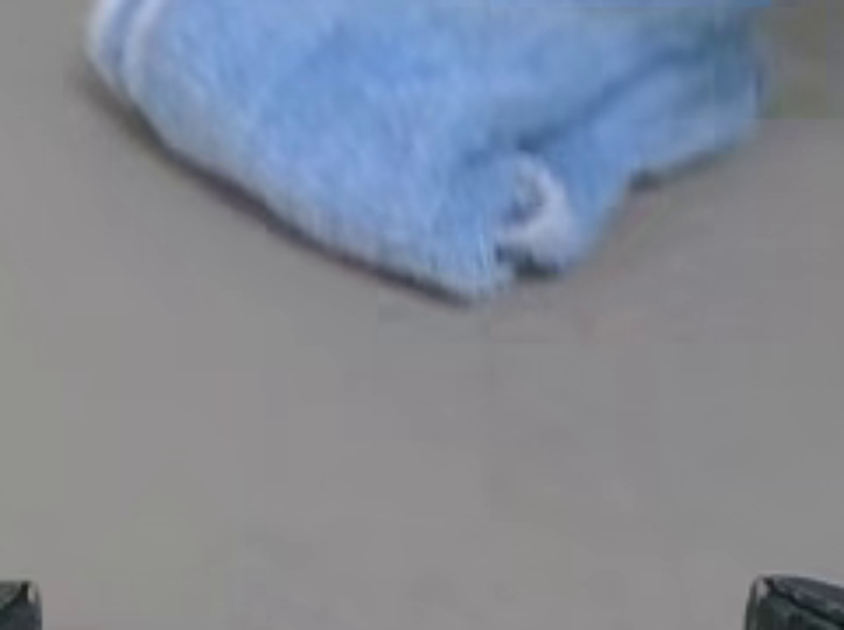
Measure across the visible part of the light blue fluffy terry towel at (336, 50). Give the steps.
True size ≈ 15.7 cm
Endpoints: (97, 4), (747, 129)
Size in the image = √((747 − 97)² + (129 − 4)²) = 662 px
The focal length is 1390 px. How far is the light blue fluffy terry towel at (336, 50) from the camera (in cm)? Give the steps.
Depth = focal length × true size ÷ size in the image = 1390 × 15.7 ÷ 662 = 33.0 cm
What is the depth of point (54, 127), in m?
0.33
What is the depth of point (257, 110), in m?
0.30
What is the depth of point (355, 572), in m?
0.23
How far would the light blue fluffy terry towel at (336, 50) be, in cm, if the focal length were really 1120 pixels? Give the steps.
Depth = focal length × true size ÷ size in the image = 1120 × 15.7 ÷ 662 = 26.6 cm
